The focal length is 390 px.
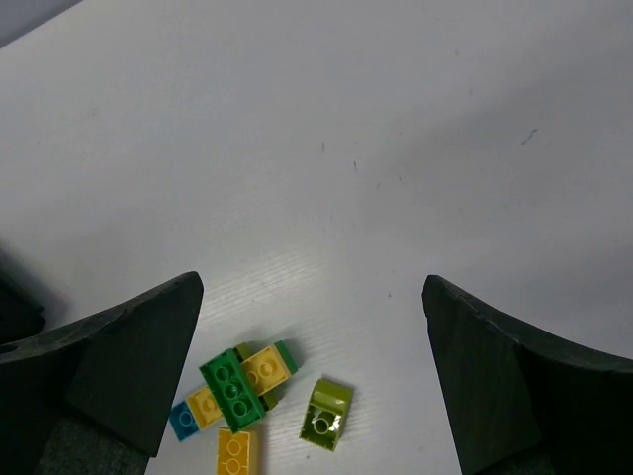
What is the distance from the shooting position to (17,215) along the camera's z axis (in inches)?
17.81

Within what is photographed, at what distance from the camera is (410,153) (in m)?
0.352

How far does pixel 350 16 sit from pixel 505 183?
220 millimetres

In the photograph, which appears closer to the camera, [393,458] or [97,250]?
[393,458]

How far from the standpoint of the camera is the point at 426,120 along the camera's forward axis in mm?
352

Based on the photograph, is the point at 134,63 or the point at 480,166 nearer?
the point at 480,166

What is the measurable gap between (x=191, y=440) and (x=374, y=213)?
0.921ft

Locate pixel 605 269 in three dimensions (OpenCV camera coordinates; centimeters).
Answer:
(22.4, 2.7, 30.6)

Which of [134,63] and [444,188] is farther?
[134,63]

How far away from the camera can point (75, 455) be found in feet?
0.257

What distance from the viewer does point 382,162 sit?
0.357 m

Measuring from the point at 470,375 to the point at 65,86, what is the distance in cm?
53.5

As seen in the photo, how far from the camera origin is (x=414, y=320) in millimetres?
336

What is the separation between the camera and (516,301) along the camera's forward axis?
31.9cm

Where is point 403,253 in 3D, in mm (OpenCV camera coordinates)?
(70, 16, 345)

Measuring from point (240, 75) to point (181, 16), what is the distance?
107mm

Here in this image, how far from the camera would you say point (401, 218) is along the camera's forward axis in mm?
348
